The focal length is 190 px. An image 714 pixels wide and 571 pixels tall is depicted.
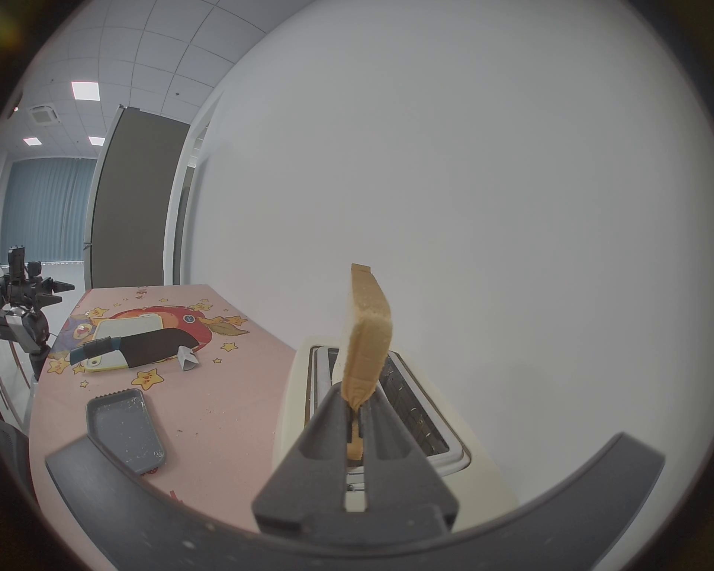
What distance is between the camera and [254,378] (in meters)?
0.327

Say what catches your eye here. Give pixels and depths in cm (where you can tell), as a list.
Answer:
- cream toaster [418, 413]: 12.4 cm
- grey plate [126, 431]

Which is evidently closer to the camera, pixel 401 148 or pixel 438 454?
pixel 438 454

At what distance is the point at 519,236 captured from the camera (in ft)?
0.706

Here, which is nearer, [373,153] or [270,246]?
[373,153]

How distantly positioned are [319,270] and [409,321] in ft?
0.705

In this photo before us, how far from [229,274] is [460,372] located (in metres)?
0.790

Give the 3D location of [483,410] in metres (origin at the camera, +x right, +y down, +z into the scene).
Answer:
(0.201, 0.200, 0.239)

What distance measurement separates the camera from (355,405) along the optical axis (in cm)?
7.3

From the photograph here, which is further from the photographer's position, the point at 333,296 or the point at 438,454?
the point at 333,296

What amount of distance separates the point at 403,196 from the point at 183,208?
189.6cm

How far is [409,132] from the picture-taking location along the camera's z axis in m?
0.291

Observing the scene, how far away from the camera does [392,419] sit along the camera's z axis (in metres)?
0.062

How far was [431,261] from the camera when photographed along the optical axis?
0.286 meters

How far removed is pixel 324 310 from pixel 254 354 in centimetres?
20.0

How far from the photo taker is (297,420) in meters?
0.102

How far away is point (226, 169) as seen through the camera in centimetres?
72.8

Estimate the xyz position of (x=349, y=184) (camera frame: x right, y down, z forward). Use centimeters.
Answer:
(-1.5, -20.4, 36.5)
